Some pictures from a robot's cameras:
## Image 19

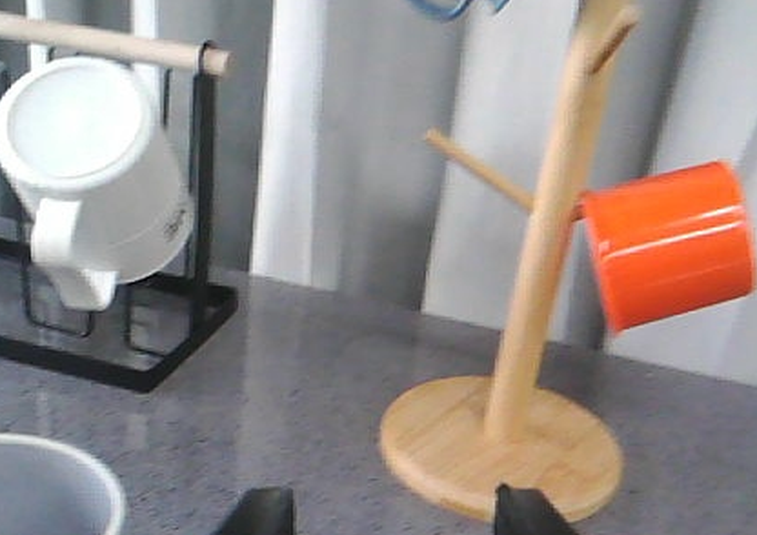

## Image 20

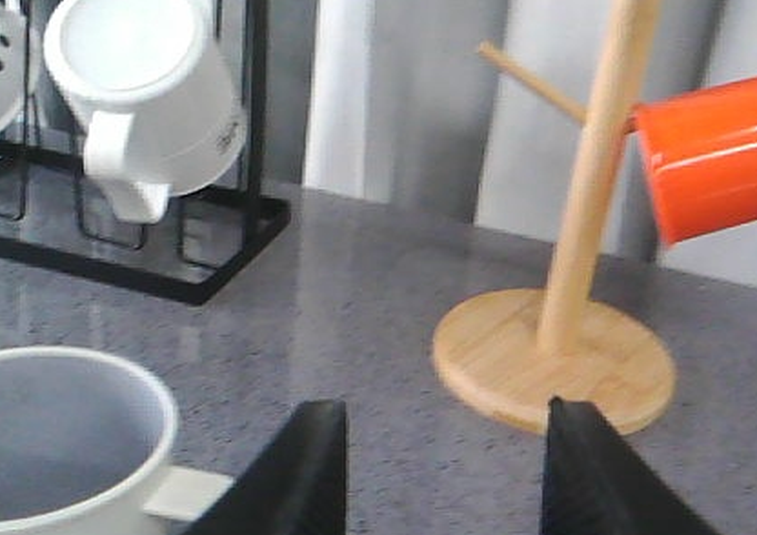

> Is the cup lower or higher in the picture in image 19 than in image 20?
lower
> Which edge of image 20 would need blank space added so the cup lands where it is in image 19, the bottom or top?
top
